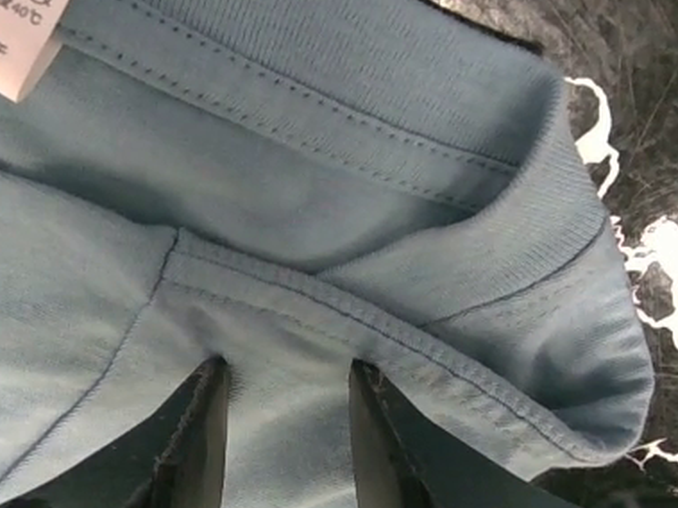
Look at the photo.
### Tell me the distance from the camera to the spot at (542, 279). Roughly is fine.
It's 13 cm away.

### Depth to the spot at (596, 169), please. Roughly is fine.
13 cm, roughly.

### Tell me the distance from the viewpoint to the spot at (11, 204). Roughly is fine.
Its depth is about 12 cm.

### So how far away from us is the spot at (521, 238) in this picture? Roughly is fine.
13 cm.

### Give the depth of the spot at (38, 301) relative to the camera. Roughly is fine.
Somewhere near 13 cm.

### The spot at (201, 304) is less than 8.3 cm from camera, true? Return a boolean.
false

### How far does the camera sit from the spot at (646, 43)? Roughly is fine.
About 12 cm from the camera.

